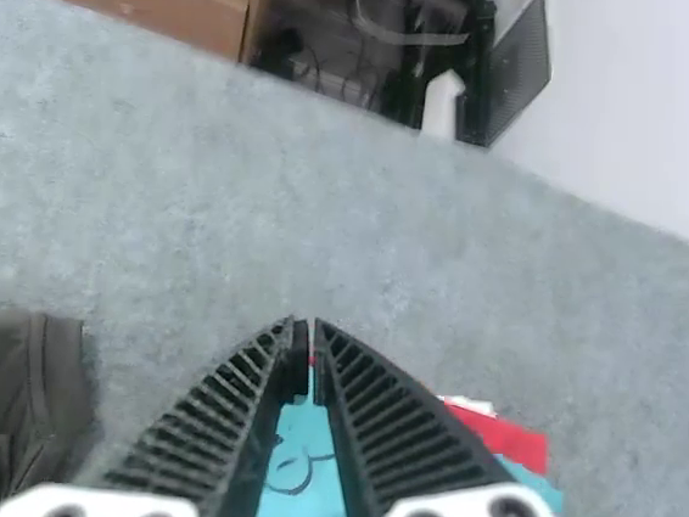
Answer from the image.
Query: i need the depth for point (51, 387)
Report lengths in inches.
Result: Around 11.7 in
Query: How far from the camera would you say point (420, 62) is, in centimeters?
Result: Around 137.7 cm
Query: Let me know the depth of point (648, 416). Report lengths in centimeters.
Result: Around 39.3 cm
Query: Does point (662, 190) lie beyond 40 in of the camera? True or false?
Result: False
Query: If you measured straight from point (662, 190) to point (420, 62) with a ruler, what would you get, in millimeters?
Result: Around 828 mm
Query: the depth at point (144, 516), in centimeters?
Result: Around 7.1 cm
